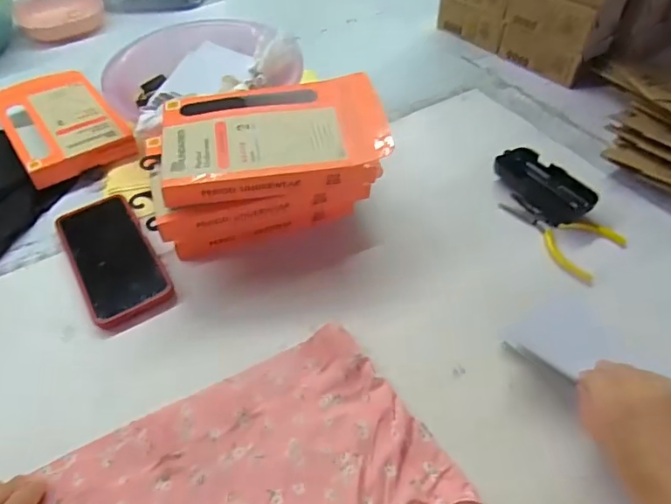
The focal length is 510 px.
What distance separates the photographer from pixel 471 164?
611 millimetres

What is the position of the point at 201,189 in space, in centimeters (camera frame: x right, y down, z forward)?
(-11.9, -5.5, 44.5)

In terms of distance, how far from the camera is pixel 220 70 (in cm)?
62.1

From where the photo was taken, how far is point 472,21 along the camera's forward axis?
0.80m

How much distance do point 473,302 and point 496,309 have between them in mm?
22

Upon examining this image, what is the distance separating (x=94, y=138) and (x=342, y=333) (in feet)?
1.31

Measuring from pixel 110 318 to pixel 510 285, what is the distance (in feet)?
1.25

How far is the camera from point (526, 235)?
0.54 m

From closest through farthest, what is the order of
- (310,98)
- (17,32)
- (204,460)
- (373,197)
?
(204,460) → (310,98) → (373,197) → (17,32)

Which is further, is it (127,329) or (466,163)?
(466,163)

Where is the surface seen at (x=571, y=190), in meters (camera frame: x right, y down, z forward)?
(0.252, -0.066, 0.569)

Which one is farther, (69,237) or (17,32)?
(17,32)

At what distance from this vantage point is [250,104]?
0.52 m

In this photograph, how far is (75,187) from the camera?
23.78 inches

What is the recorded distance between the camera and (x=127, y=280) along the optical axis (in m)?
0.49

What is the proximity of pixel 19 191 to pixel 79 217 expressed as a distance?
0.344ft

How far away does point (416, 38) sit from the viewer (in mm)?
829

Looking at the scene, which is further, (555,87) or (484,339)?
(555,87)

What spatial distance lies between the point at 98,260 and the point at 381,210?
0.30m

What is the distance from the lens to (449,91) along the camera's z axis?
0.74m

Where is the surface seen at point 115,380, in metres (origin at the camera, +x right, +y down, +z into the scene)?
(-0.196, 0.114, 0.442)

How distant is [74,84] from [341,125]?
1.404 feet

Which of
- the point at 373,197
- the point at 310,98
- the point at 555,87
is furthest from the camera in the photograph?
the point at 555,87
